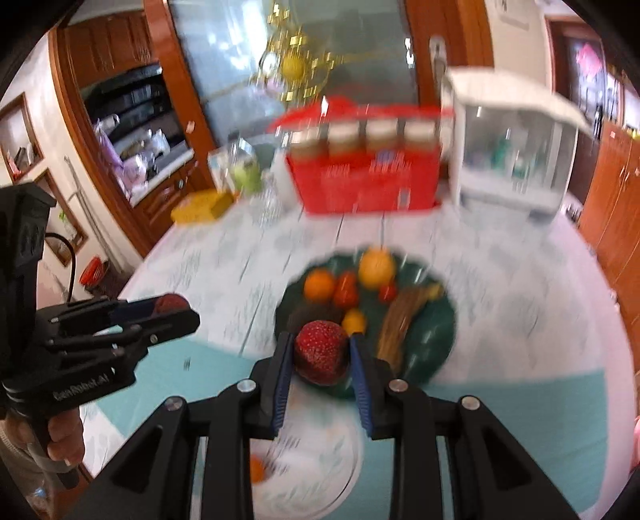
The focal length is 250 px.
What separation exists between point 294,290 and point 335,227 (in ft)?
0.61

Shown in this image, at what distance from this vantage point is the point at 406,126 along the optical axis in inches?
13.60

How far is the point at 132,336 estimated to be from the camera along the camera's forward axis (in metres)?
0.10

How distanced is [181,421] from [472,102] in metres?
0.47

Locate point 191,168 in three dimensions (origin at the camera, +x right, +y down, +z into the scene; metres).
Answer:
(-0.968, -0.803, 1.521)

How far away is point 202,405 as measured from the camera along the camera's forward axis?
0.07 metres

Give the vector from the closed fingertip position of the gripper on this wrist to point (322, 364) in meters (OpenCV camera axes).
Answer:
(0.000, 0.005, -0.020)

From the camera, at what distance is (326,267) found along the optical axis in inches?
15.19

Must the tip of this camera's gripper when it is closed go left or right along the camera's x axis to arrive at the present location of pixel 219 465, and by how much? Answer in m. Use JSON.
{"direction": "left", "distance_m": 0.027}

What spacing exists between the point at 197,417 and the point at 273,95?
698 millimetres

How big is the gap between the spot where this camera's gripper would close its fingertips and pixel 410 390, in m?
0.06

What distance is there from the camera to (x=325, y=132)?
0.38m

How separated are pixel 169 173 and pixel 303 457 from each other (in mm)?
1740

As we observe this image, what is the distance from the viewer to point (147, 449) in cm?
4.5

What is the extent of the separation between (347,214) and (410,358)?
0.33m

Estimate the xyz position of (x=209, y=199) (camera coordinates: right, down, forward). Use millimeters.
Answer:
(-314, -215, 617)

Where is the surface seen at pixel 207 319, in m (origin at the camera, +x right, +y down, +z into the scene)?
(-0.195, 0.075, 0.385)

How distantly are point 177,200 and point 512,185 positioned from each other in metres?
1.78

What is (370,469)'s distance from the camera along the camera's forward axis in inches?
7.83

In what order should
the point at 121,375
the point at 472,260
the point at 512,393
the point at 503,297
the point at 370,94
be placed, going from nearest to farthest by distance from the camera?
the point at 121,375 → the point at 512,393 → the point at 503,297 → the point at 472,260 → the point at 370,94

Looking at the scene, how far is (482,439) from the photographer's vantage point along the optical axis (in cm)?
4.8

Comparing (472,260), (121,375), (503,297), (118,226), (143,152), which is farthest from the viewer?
(143,152)

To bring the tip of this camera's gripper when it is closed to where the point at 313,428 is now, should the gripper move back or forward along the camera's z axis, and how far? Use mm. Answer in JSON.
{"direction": "forward", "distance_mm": 115}

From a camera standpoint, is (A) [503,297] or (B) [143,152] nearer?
(A) [503,297]

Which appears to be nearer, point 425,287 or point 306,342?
point 306,342

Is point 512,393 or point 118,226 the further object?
point 118,226

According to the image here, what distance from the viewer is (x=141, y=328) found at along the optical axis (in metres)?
0.11
